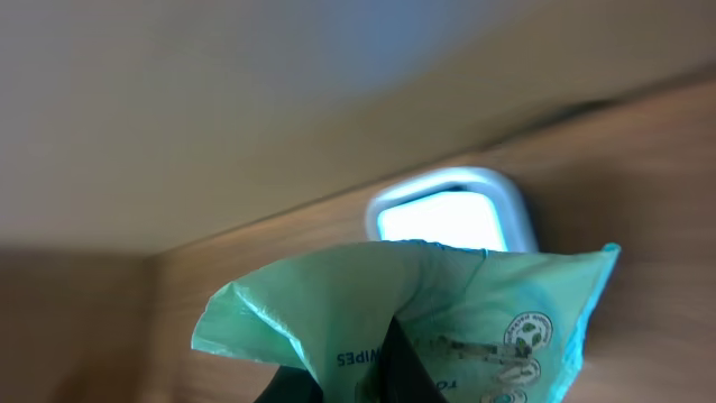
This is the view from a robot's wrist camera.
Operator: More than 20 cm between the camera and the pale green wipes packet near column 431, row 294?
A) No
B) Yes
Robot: A) No
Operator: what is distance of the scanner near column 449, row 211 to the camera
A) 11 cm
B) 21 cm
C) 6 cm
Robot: B) 21 cm
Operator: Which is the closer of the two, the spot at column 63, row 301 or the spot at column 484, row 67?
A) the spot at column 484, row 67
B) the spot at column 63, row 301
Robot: A) the spot at column 484, row 67
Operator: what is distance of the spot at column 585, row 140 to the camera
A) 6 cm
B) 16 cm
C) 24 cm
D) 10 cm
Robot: C) 24 cm
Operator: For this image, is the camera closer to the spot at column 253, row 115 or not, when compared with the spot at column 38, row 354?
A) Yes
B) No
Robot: A) Yes
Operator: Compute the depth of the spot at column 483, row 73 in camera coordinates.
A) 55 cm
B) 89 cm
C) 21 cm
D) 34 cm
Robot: C) 21 cm
